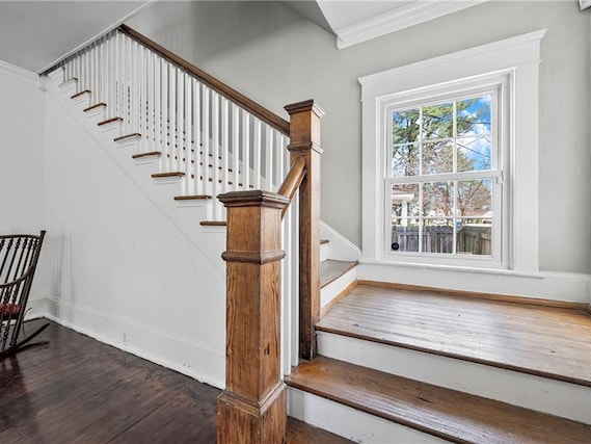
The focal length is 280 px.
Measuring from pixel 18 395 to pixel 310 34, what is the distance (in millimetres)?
3516

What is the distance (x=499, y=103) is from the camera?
7.10 feet

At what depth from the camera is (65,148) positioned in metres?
2.72

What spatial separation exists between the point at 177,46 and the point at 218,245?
10.2 feet

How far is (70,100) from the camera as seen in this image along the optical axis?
2.67 meters

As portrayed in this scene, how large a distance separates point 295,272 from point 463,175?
1.67m

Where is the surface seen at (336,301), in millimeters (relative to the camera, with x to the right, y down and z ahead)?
(279, 553, 1985)

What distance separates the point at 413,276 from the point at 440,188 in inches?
29.4

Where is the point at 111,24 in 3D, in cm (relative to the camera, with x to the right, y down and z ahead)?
(-149, -160, 221)

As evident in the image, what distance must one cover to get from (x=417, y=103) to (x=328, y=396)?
2277 mm

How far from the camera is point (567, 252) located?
197 cm

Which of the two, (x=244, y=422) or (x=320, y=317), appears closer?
(x=244, y=422)

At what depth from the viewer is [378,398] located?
1.23 m

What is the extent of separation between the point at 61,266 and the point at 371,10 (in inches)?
146

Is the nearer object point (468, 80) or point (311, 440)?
point (311, 440)

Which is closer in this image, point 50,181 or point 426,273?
point 426,273

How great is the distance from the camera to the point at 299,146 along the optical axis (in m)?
1.48

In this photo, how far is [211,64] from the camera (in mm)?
3314

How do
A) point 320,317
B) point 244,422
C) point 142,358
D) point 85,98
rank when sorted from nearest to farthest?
1. point 244,422
2. point 320,317
3. point 142,358
4. point 85,98

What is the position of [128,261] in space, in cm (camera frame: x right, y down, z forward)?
(-135, 32, 220)

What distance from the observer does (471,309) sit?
1894mm

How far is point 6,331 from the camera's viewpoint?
1966mm

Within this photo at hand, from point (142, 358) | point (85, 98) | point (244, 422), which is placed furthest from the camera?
point (85, 98)
